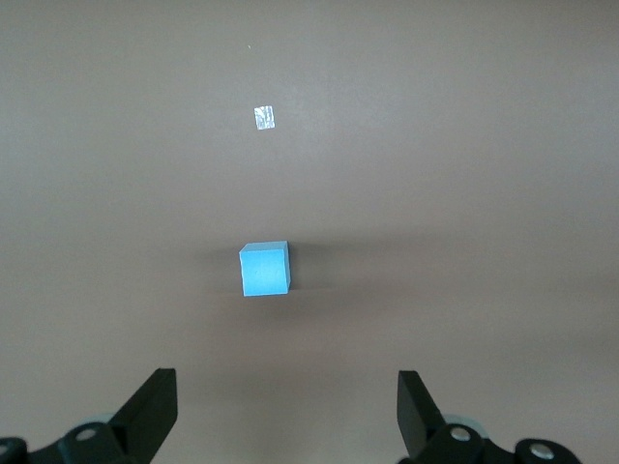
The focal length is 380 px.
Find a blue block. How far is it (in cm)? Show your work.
Location: (266, 270)
Edges: (241, 270), (289, 267)
Size in pixels = √((289 - 241)² + (270 - 267)²) = 48 px
True size ≈ 6.2 cm
Depth = focal length × true size / size in pixels = 380 × 6.2 / 48 = 49.1 cm
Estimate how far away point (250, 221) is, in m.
0.54
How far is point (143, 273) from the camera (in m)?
0.55
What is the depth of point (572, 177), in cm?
52.6
